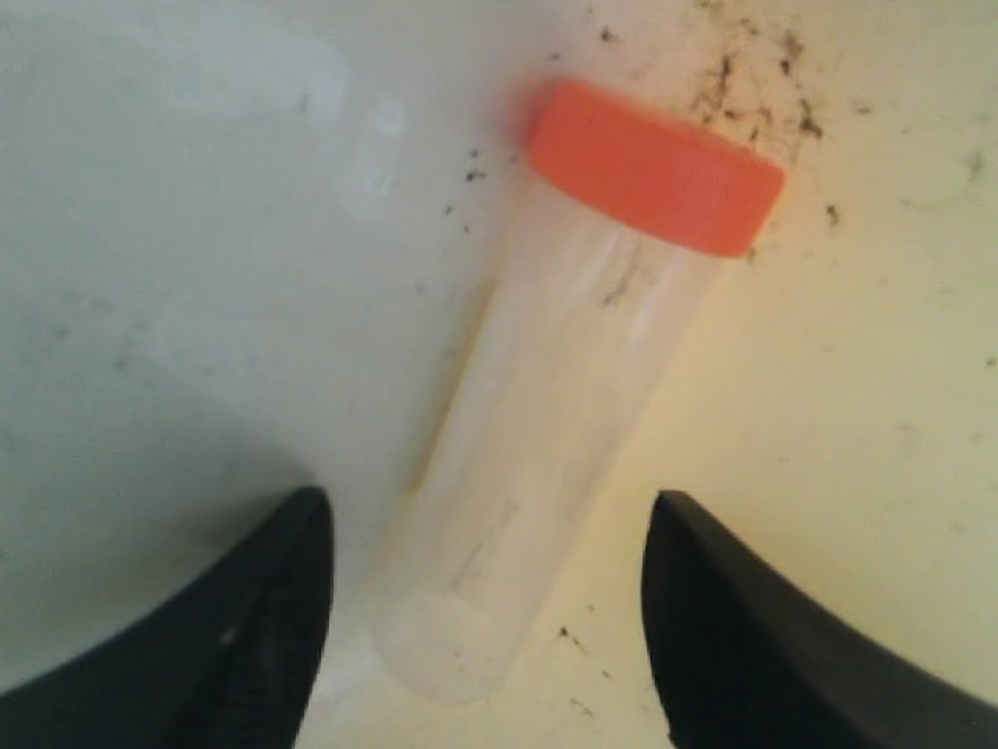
**Question:** Judging by the camera view, is the orange-red cap @ (646, 167) farther away than 0.037 m from the gripper's fingertips, straight-line? True or false?
**Answer:** True

**Question:** would sliding the gripper to the right take it further from the orange-capped tube? True or false?
**Answer:** False

**Question:** To bring the orange-capped tube over to the orange-red cap @ (646, 167), does the robot need to move it down or up in the image?
**Answer:** Up

